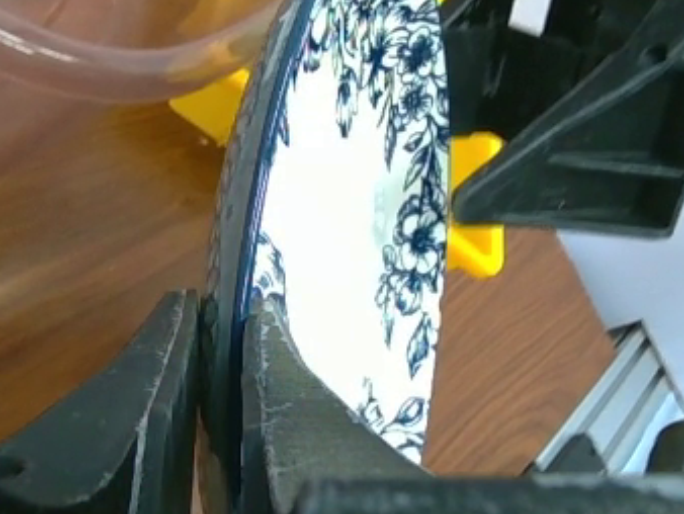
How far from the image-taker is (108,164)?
0.397 m

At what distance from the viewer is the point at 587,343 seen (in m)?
0.719

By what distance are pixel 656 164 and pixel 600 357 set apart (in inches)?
18.99

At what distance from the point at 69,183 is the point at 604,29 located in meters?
0.250

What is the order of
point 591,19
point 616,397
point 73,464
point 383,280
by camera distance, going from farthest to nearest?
point 616,397 → point 591,19 → point 383,280 → point 73,464

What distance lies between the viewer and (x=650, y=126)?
27.1cm

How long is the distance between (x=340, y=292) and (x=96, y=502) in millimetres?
204

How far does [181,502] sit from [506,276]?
1.840ft

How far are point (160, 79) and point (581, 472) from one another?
1.629ft

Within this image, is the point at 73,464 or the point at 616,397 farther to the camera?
the point at 616,397

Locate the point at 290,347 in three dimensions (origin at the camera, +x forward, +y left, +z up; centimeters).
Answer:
(11.6, 0.8, -1.3)

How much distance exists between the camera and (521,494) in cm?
3.5

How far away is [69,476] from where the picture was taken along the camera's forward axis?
7.1 centimetres

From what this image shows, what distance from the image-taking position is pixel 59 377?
0.341 metres

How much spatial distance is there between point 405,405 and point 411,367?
1.5 centimetres

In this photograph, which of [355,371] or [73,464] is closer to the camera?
[73,464]

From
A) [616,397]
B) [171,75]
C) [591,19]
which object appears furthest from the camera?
[616,397]

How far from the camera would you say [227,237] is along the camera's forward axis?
13.2cm

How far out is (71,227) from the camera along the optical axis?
0.369 metres

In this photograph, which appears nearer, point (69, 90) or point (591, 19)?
point (69, 90)

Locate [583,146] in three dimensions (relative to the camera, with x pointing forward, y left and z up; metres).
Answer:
(0.266, -0.079, 0.037)

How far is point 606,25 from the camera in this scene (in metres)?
0.300

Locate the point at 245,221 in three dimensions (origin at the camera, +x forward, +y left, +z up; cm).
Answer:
(13.1, 1.6, 0.6)
